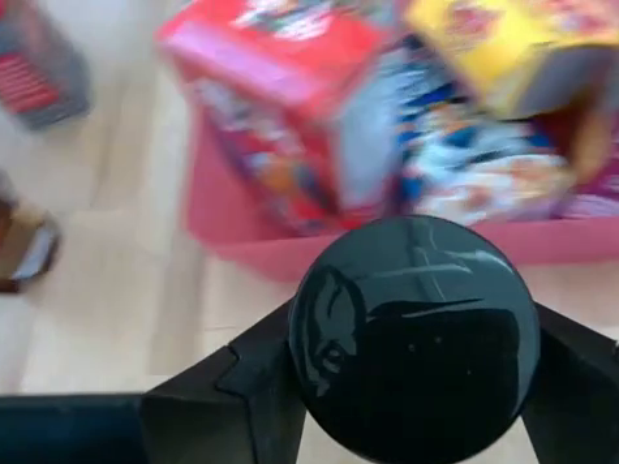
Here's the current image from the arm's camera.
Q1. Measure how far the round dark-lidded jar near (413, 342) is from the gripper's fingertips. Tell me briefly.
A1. About 3.7 centimetres.

